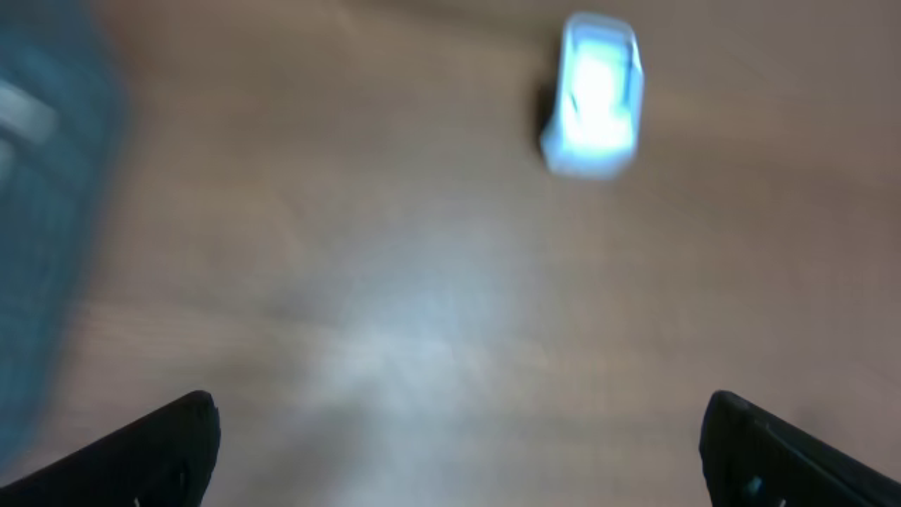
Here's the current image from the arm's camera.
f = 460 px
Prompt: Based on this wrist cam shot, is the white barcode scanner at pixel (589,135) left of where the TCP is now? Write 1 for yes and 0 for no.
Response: 0

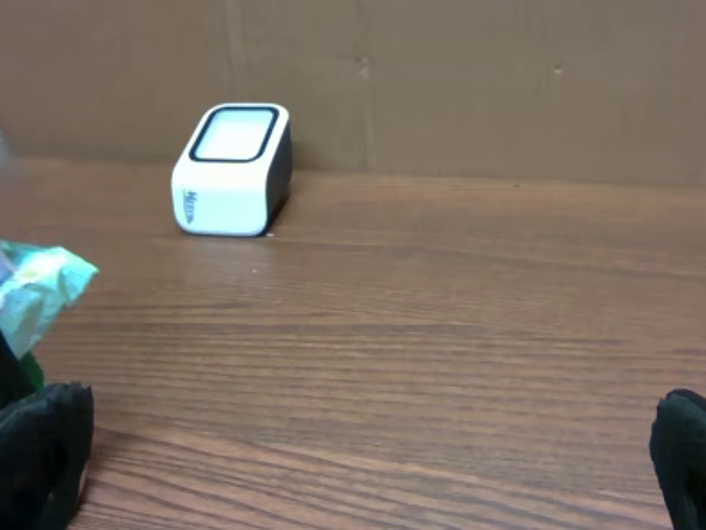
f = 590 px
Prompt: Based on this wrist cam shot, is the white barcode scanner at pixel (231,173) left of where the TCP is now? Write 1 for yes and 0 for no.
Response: 1

